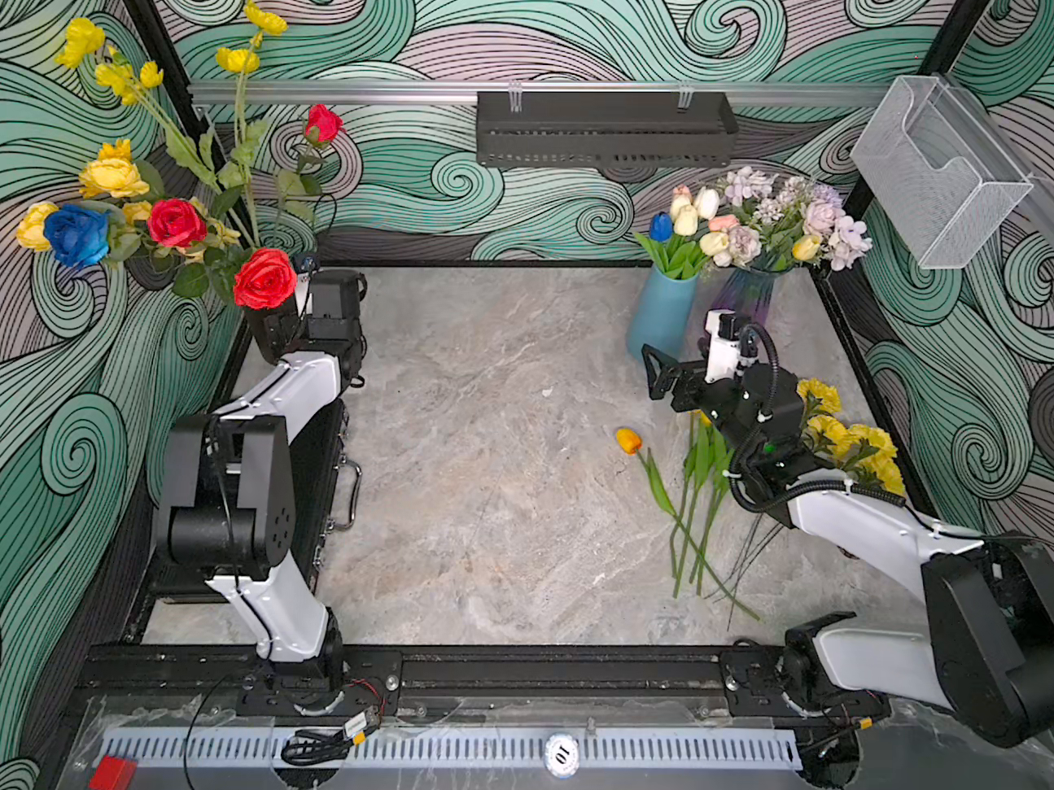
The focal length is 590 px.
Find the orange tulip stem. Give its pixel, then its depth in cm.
(628, 441), 95.1 cm
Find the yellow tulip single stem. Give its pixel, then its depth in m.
(700, 456), 0.942 m
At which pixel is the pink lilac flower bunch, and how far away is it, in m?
(773, 220), 0.898 m
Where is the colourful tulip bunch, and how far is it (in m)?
(692, 229), 0.860 m
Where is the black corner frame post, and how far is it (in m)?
(855, 207), 1.142 m
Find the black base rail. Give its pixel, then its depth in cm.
(764, 689), 73.7 cm
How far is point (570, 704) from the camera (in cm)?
73.8
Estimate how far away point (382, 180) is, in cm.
113.8
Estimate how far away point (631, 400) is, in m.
1.03
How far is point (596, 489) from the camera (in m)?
0.93
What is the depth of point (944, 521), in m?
0.93
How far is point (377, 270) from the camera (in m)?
1.24
